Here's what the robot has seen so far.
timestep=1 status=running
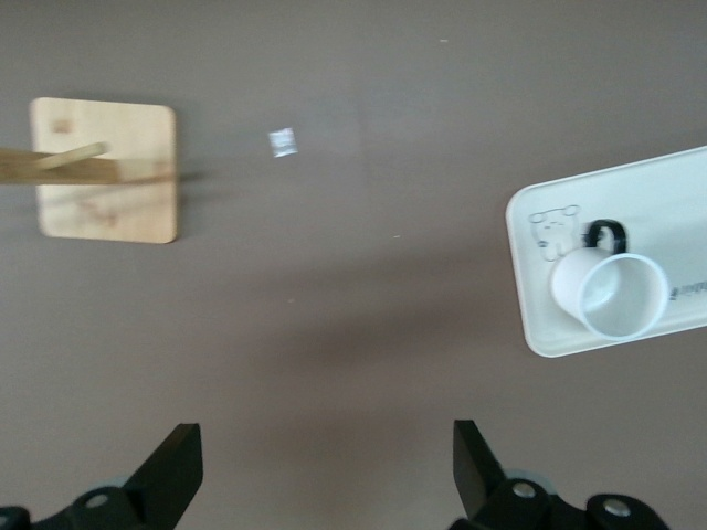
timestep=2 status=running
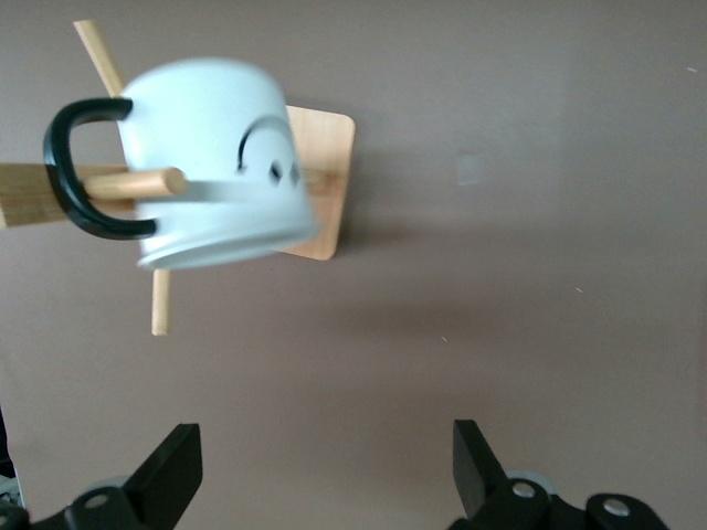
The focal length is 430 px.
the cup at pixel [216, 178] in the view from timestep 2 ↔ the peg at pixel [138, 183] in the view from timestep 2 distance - 4.2 centimeters
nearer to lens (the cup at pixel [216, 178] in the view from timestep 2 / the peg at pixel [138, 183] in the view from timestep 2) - the peg
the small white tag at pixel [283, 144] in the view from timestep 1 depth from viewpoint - 50.4 centimeters
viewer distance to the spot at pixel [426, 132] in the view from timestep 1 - 50.1 centimeters
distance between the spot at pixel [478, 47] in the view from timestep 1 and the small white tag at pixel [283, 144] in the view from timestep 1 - 24.8 centimeters
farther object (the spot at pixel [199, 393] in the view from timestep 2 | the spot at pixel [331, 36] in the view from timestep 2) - the spot at pixel [199, 393] in the view from timestep 2
